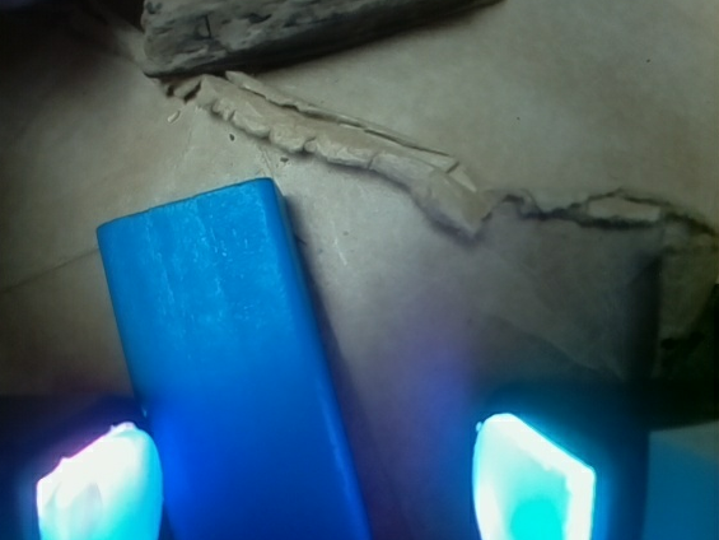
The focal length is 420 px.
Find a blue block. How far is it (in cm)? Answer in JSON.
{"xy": [227, 358], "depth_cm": 7.1}
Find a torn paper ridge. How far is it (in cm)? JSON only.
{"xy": [420, 178], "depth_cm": 8.1}
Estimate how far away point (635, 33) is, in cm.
7.8
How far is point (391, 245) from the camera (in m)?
0.082
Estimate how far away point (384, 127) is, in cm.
8.3
